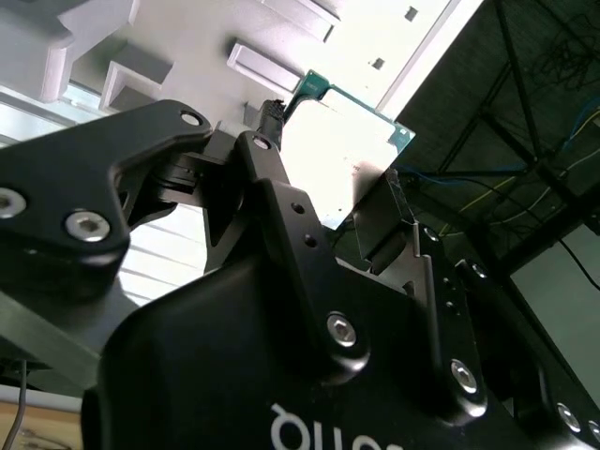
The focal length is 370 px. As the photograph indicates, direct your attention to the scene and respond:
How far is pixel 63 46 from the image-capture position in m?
0.139

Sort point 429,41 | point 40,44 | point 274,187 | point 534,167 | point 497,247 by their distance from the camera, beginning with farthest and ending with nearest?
point 497,247
point 534,167
point 429,41
point 40,44
point 274,187

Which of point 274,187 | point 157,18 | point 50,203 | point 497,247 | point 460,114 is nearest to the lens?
point 50,203

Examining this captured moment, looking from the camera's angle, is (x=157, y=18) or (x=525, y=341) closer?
(x=525, y=341)

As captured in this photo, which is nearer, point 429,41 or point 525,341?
point 525,341

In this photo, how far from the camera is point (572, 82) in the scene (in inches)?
45.29

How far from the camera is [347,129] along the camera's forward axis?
13.7 centimetres

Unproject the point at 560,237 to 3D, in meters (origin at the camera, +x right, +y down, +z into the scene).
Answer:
(0.791, 0.042, 1.109)

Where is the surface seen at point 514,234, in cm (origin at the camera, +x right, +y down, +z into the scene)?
(90.6, 4.7, 154.5)

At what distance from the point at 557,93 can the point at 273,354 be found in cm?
144.6

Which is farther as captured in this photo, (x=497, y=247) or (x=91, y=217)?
(x=497, y=247)

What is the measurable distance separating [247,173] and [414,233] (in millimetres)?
60

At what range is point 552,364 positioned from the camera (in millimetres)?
100

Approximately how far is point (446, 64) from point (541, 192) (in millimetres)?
695

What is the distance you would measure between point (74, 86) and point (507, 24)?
109.7 centimetres

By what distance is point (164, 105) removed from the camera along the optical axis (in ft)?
0.349

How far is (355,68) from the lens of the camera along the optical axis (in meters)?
0.291

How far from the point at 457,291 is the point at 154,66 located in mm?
250

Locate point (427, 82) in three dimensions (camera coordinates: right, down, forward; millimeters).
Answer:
(395, -428, 1123)

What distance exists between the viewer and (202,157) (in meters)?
0.106

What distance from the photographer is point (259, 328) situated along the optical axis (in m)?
0.069

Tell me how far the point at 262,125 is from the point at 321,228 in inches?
2.24

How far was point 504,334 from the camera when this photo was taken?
0.107 m
